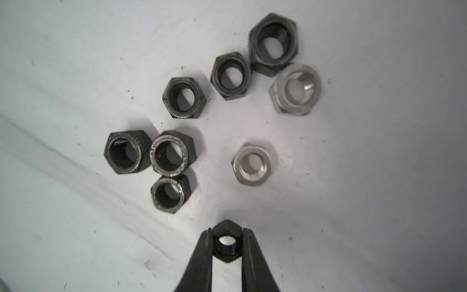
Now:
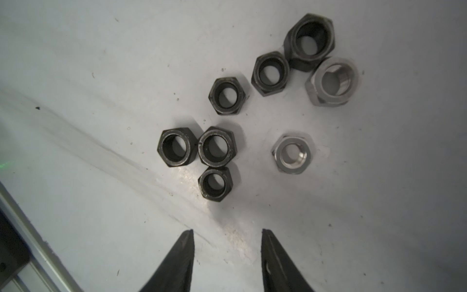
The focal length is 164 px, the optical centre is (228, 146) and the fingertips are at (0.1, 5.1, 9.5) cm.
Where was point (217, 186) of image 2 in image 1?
[174, 195]
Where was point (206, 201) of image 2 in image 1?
[160, 212]
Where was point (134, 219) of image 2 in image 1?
[81, 229]
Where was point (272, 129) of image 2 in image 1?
[234, 136]
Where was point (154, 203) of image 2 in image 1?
[104, 211]
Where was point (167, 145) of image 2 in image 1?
[118, 148]
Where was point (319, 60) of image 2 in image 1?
[281, 66]
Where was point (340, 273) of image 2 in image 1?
[299, 287]
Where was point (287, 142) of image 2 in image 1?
[248, 152]
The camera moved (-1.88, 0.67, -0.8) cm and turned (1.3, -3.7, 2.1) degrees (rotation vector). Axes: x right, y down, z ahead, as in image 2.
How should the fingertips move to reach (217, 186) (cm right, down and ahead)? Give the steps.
In image 1: (174, 195)
Lens distortion: small
With the camera's turn undone = (174, 195) rotated by (-1.3, 3.7, -2.1) degrees = (187, 200)
Shift in x = 187 - 217 = -30 px
Pixels from centre = 187 - 228 = -41 px
Depth = (focal length * move right - pixels from centre * move ahead) / shift = (164 * (-1.88) - (-41) * (-0.8)) / (-30) = (-308.32 - 32.8) / (-30) = -341.12 / (-30) = 11.4 cm
Right of the camera ≈ -0.8 cm
Down from the camera ≈ 2.6 cm
Offset = (right, down, depth) - fingertips = (-0.8, 2.6, 11.4) - (0.1, 5.1, 9.5) = (-0.9, -2.5, 1.9) cm
Between the fingers? no
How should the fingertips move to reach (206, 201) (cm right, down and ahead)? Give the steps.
In image 1: (160, 212)
Lens distortion: small
With the camera's turn undone = (160, 212) rotated by (-1.3, 3.7, -2.1) degrees = (174, 217)
Shift in x = 174 - 206 = -32 px
Pixels from centre = 174 - 228 = -54 px
Depth = (focal length * move right - pixels from centre * move ahead) / shift = (164 * (-1.88) - (-54) * (-0.8)) / (-32) = (-308.32 - 43.2) / (-32) = -351.52 / (-32) = 11.0 cm
Right of the camera ≈ -1.5 cm
Down from the camera ≈ 3.5 cm
Offset = (right, down, depth) - fingertips = (-1.5, 3.5, 11.0) - (0.1, 5.1, 9.5) = (-1.6, -1.6, 1.5) cm
Between the fingers? no
